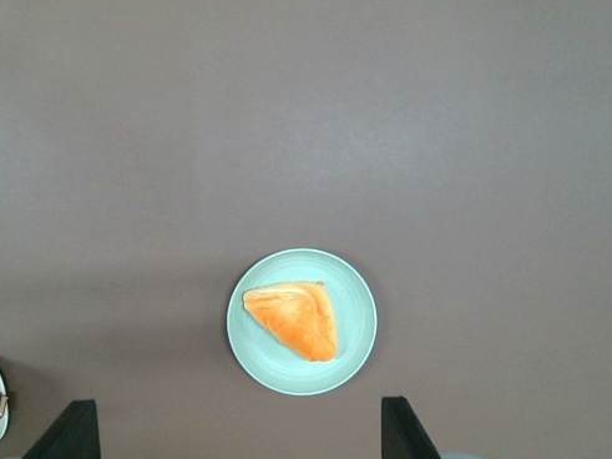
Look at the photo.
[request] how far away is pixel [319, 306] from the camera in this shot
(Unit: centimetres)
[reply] 63 centimetres.
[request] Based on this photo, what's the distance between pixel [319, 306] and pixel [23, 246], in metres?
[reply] 0.41 metres.
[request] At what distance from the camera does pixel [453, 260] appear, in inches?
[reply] 26 inches.
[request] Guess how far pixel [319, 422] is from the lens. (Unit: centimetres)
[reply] 67 centimetres.
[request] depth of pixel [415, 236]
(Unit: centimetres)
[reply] 66 centimetres.
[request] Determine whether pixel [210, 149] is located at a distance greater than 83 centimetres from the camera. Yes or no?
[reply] No.
